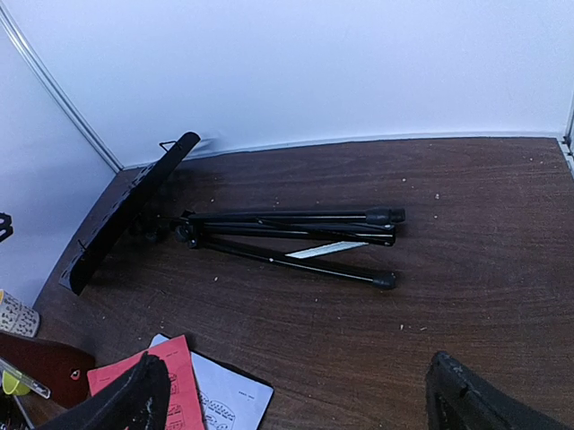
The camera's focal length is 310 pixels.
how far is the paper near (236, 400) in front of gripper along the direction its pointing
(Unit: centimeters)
12.3 centimeters
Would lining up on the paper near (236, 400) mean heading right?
no
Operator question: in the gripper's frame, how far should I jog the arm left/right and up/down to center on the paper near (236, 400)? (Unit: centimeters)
left: 6.4 centimeters, down: 22.5 centimeters
